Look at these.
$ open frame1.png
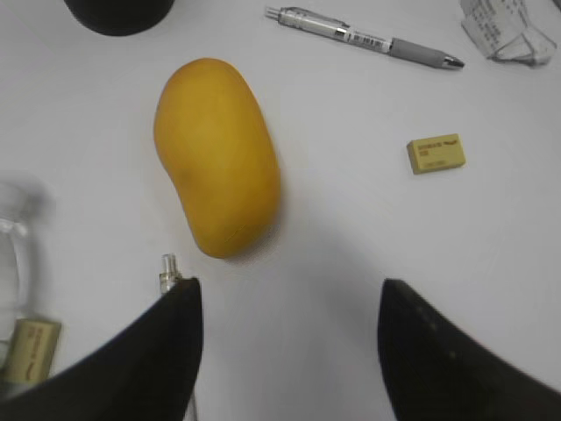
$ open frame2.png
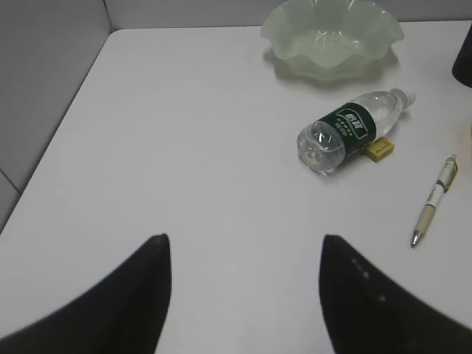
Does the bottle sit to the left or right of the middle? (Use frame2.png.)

right

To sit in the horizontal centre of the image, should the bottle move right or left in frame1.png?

right

